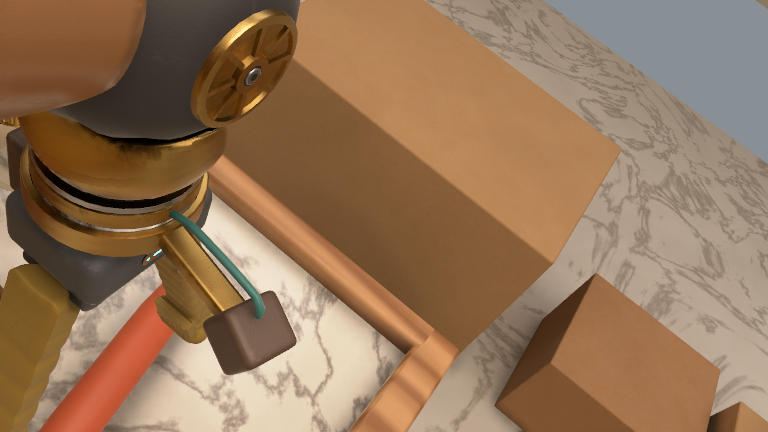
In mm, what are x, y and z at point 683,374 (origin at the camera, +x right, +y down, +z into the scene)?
(783, 415, 1658)

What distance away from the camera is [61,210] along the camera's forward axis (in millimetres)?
229

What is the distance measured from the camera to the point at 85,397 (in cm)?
55.0

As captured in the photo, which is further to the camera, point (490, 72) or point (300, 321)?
point (490, 72)

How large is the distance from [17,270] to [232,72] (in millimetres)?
151

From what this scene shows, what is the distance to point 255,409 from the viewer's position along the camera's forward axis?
2.179ft

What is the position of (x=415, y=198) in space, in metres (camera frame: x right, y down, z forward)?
(0.071, -0.040, 1.437)

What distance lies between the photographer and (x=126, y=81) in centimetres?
16.2

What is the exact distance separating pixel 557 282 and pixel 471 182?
87.0 cm

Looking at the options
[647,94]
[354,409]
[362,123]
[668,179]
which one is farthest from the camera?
[647,94]

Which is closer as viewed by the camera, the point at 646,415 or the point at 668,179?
the point at 646,415

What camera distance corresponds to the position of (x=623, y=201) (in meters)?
2.53

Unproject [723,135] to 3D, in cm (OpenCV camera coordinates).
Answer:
(171.8, -40.7, 320.8)

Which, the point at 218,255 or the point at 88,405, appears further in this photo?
the point at 88,405

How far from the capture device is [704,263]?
97.62 inches

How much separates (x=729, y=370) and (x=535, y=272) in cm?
123.3

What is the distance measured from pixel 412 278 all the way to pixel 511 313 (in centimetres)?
50.3

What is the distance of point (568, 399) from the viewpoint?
154.8 centimetres

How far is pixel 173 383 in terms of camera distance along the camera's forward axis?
64.8cm

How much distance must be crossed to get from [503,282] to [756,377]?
133.5 cm

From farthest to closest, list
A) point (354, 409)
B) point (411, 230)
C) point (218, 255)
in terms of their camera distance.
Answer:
point (411, 230) > point (354, 409) > point (218, 255)

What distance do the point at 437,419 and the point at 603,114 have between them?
1812 mm

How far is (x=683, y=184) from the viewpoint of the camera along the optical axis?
9.111 feet
